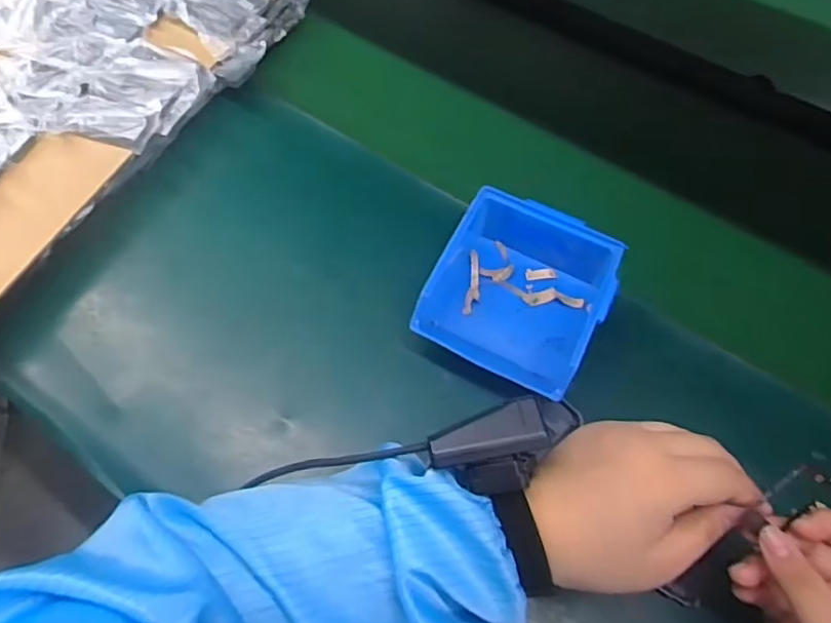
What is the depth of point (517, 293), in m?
0.456
